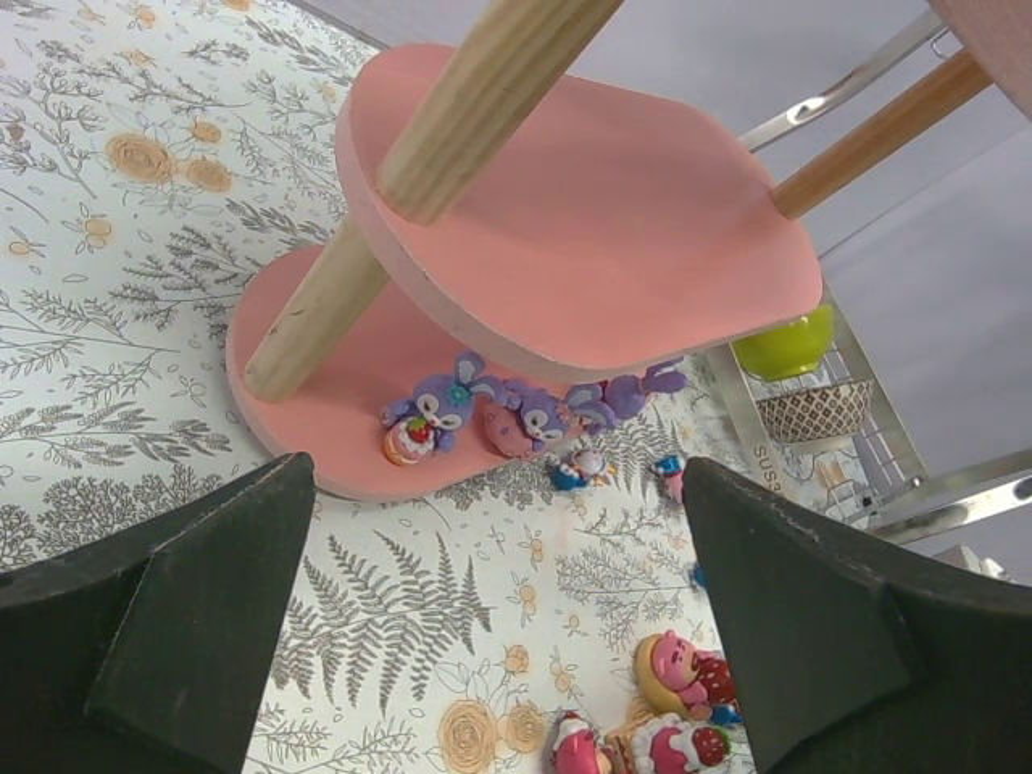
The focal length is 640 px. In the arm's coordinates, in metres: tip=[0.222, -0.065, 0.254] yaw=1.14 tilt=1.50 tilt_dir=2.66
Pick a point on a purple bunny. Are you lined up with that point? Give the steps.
Purple bunny: at (442, 399)
Spot straight below the gripper: (216, 649)
Gap right in the image ≈ 0.069 m
Gap up in the image ≈ 0.131 m
Image right, in the arm's axes = (cos(yaw), sin(yaw)) = (cos(1.14), sin(1.14)) = (0.418, 0.909)
Image up, in the arm's axes = (-sin(yaw), cos(yaw)) = (-0.909, 0.418)
Move = gap right × image right + gap up × image up = 0.069 × (0.418, 0.909) + 0.131 × (-0.909, 0.418) = (-0.090, 0.117) m
Goal = tip + move = (0.222, -0.065) + (-0.090, 0.117) = (0.132, 0.052) m
Distance to move = √((-0.090)² + 0.117²) = 0.148 m
Lined up (within 0.02 m)? 0.148 ≥ 0.02, so no
